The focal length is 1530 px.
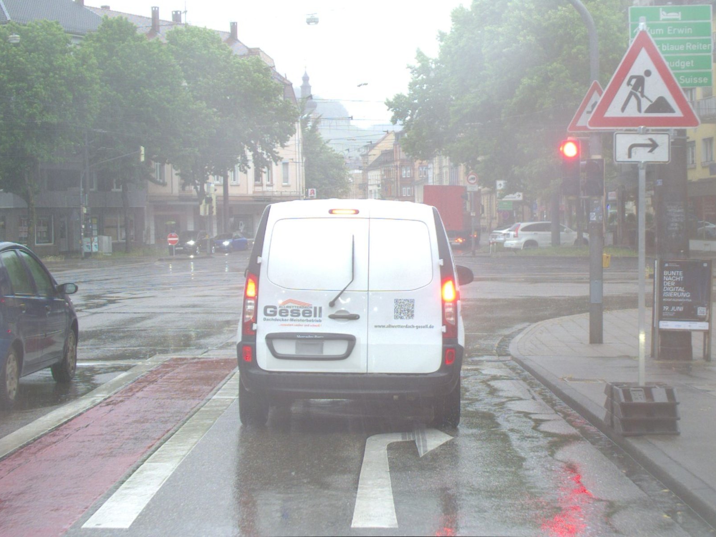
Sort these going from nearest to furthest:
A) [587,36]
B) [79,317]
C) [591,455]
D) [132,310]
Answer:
1. [591,455]
2. [132,310]
3. [79,317]
4. [587,36]

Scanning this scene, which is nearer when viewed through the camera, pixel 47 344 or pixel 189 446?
pixel 189 446

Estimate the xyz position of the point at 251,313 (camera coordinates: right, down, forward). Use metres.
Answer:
(-0.79, 0.33, 11.40)

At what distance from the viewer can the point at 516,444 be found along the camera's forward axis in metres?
11.4

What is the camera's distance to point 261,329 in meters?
11.3

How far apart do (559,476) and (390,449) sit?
1.24 metres

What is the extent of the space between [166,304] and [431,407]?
2.14m

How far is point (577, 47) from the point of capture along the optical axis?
19102 mm

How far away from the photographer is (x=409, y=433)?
37.9ft

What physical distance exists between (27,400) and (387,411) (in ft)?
11.4

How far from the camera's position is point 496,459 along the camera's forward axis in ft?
36.4

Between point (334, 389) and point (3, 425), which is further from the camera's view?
point (3, 425)

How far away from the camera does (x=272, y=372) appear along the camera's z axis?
11439mm

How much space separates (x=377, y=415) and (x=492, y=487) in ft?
6.60

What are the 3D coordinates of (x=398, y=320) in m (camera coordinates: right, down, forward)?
(0.30, 0.38, 11.37)

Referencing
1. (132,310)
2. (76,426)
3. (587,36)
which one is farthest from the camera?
(587,36)

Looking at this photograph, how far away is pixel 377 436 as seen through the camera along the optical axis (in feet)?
37.3

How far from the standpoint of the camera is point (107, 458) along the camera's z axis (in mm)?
10806

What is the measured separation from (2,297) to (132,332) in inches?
45.3

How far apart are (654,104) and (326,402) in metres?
3.25

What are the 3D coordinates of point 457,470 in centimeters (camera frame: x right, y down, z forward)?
(67, 135, 1025)

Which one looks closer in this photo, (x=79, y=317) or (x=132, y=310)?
(x=132, y=310)

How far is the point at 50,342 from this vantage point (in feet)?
42.9
